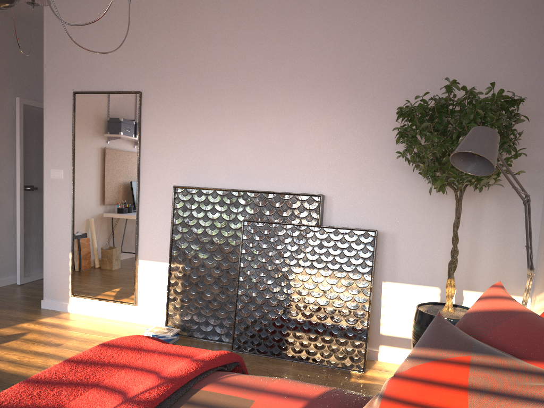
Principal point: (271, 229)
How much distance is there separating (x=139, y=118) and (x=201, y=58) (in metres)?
0.73

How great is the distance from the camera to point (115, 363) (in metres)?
1.81

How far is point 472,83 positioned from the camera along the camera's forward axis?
10.6ft

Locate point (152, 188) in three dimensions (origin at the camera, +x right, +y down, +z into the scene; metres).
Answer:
(-1.03, -0.36, 4.04)

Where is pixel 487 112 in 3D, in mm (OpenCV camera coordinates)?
(1219, -665, 2662)

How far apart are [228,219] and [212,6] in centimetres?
169

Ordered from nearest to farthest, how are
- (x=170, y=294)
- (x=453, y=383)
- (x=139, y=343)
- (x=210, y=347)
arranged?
(x=453, y=383) < (x=139, y=343) < (x=210, y=347) < (x=170, y=294)

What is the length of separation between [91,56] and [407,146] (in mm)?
2877

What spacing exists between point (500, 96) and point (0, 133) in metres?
4.85

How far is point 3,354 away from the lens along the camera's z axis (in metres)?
3.35

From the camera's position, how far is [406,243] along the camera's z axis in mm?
3465

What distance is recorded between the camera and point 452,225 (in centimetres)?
336

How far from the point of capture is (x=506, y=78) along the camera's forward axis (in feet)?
10.4

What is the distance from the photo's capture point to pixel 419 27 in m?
3.31

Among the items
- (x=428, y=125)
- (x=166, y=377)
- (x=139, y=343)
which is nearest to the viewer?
(x=166, y=377)

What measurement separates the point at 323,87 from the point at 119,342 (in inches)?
95.8

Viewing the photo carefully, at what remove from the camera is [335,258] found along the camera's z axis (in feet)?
11.3

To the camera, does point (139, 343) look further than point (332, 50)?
No

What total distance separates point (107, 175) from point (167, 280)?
1098 millimetres

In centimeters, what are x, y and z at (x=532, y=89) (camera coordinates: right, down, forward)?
(174, -94, 314)

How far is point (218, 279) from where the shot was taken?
3.80 metres

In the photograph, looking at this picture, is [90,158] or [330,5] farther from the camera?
[90,158]

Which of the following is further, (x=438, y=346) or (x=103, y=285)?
(x=103, y=285)
